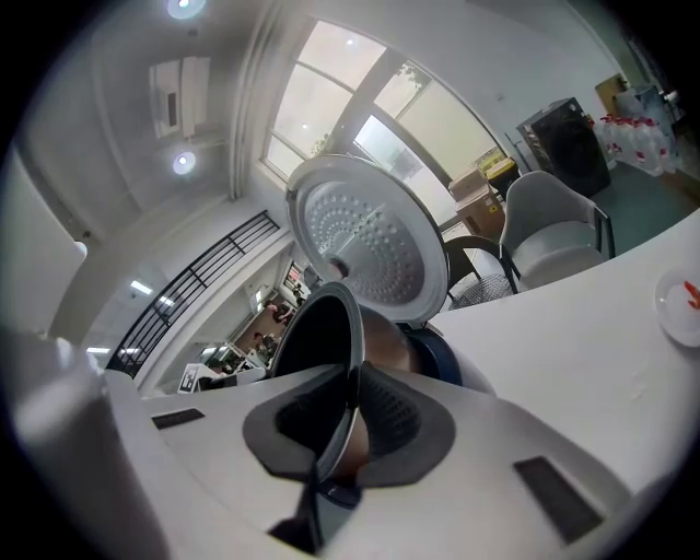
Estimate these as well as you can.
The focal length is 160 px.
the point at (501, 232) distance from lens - 181 cm
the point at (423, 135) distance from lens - 220 cm
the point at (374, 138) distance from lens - 264 cm
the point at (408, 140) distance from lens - 239 cm
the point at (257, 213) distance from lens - 509 cm
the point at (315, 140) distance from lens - 314 cm
